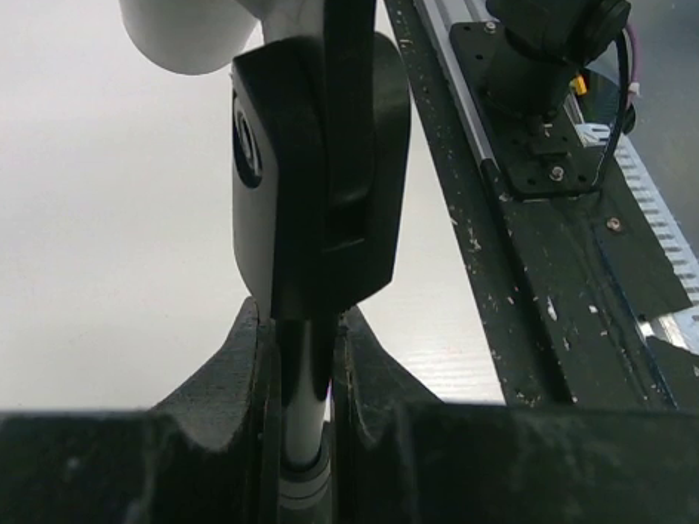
Question: Please estimate how far pixel column 650, row 45 lies from pixel column 489, row 24. (in inches) Leave out the unit.
Answer: 6

Question: Please verify whether the lens is less than 30 inches from pixel column 650, row 45. Reply YES or NO.
Answer: YES

Question: What is the distance between the camera and pixel column 390, row 336, in inches? Leave out the unit.
Answer: 14

Question: Is pixel column 489, row 24 or pixel column 3, row 295 the nearer one?
Answer: pixel column 3, row 295

Question: What's the distance to pixel column 212, row 327 from the camera position, in inches? Leave out the unit.
Answer: 14

Question: Kindly provide the distance between pixel column 37, row 3 and pixel column 3, row 295. (in inches) Leave out the unit.
Answer: 12

Question: Camera-wise, pixel column 37, row 3 or pixel column 496, row 444, which is closer?
Answer: pixel column 496, row 444

